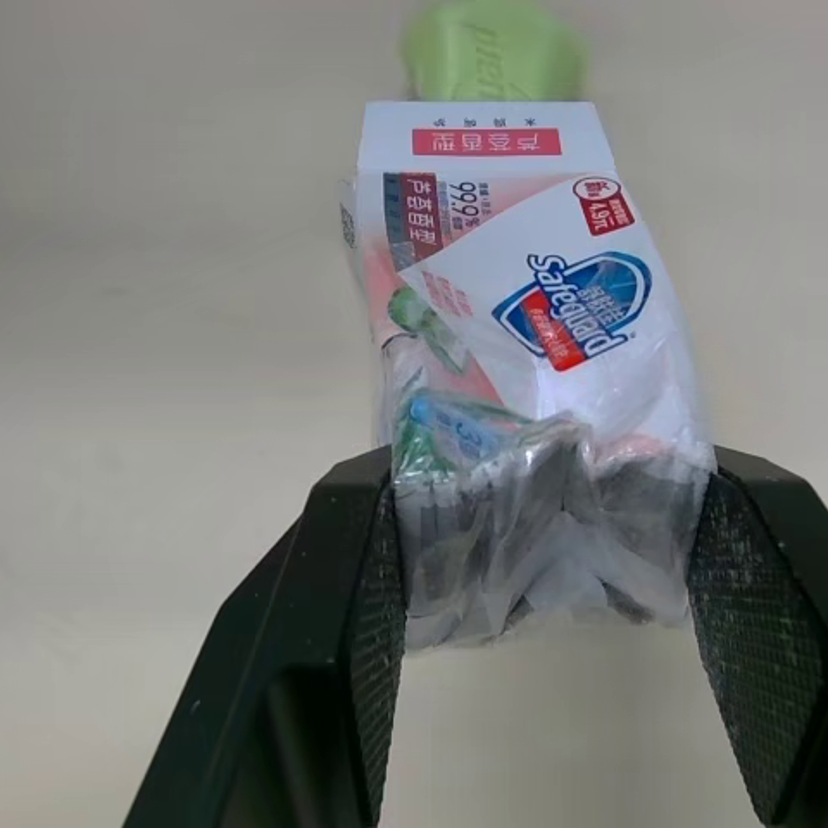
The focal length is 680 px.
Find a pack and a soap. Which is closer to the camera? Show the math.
Pack: pixel (520, 311), depth ≈ 10.5 cm
Soap: pixel (492, 52), depth ≈ 18.2 cm
Compare the depths: 10.5 < 18.2
Answer: pack
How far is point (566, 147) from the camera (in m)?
0.13
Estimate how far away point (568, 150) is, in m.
0.13
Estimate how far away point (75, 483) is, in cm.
14.4
